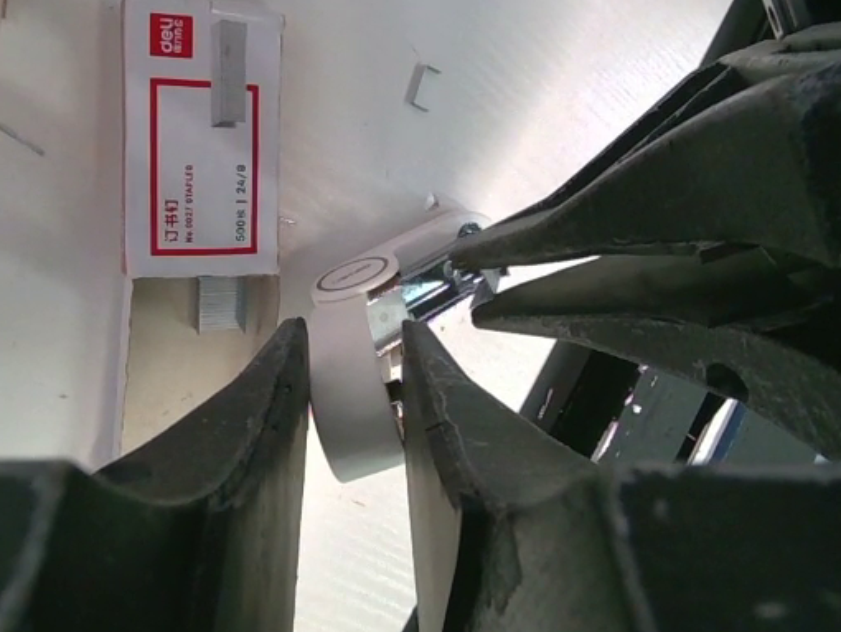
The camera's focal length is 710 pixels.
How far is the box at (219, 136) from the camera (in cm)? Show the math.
Real size ~ 3.7 cm
Endpoints: (126, 136), (279, 136)
Size in pixels = 279 - 126 = 153 px
Distance from the camera = focal length * real size / size in pixels = 710 * 3.7 / 153 = 17.2 cm
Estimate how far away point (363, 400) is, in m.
0.13
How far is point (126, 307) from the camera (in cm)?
18.4
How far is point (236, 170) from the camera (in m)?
0.18
